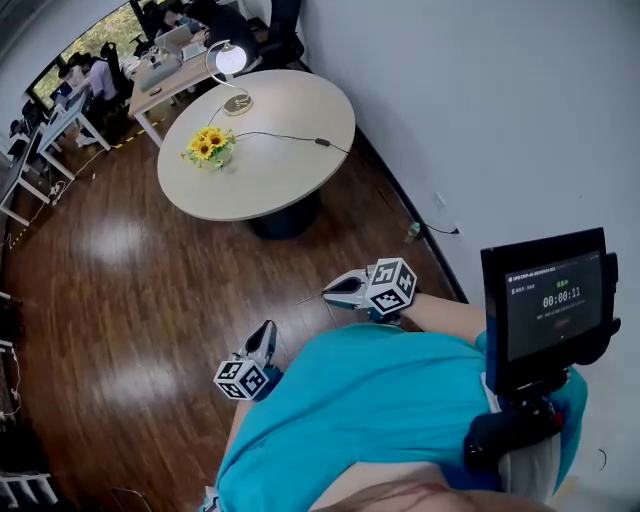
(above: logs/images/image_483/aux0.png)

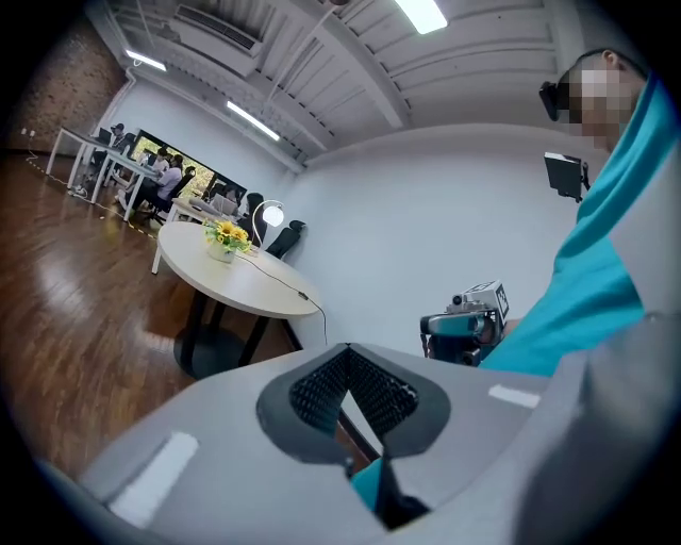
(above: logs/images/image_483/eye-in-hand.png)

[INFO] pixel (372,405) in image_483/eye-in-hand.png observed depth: 7.4 cm
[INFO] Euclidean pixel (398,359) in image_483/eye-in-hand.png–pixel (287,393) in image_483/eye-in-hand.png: 5.8 cm
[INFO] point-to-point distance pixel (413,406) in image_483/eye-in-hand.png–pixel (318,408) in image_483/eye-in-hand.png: 5.1 cm
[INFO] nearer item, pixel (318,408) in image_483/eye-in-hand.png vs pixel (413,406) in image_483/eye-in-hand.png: pixel (413,406) in image_483/eye-in-hand.png
